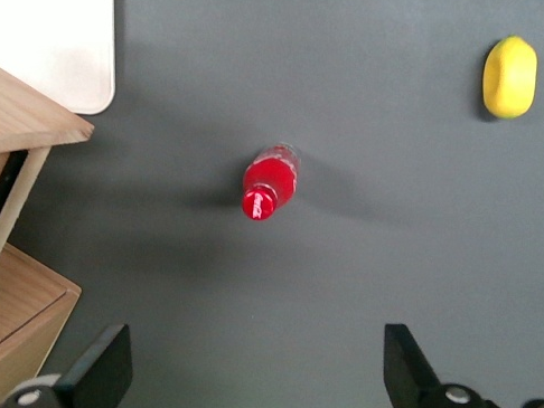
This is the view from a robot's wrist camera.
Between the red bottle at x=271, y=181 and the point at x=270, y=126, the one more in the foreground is the red bottle at x=271, y=181.
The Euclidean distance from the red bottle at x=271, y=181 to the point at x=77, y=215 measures 0.331 m.
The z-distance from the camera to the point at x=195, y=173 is 0.553 m.
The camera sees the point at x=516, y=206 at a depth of 0.522 m.
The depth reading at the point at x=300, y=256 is 0.570 m.
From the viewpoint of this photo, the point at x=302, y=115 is 0.519 m away.
